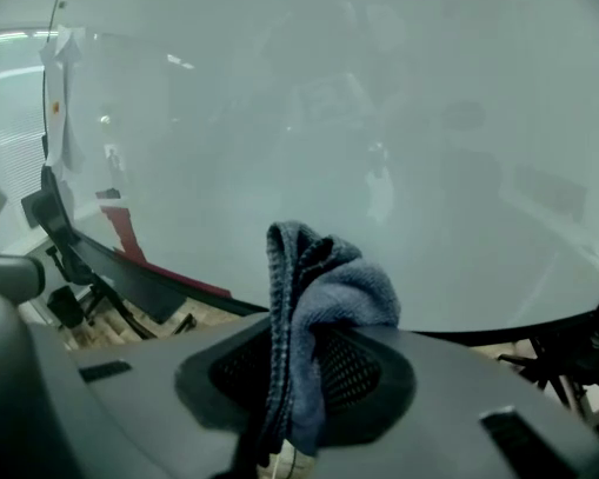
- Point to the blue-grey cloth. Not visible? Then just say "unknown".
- (x=320, y=291)
